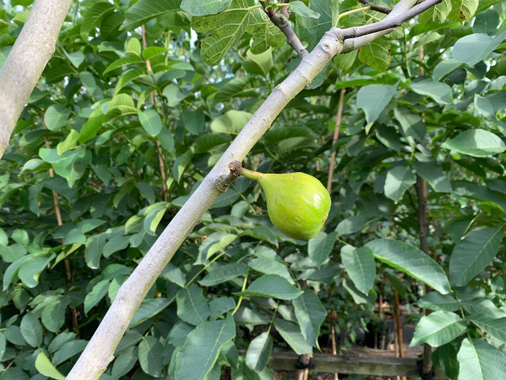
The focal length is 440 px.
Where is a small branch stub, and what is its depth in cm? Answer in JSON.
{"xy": [229, 177], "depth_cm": 31.7}
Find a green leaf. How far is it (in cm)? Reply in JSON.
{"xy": [411, 262], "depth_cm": 63.0}
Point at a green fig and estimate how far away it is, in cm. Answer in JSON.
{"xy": [294, 202], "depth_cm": 36.9}
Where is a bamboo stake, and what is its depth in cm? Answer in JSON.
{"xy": [153, 101], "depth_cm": 91.5}
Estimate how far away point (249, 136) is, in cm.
32.5
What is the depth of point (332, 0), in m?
0.468
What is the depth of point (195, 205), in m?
0.316
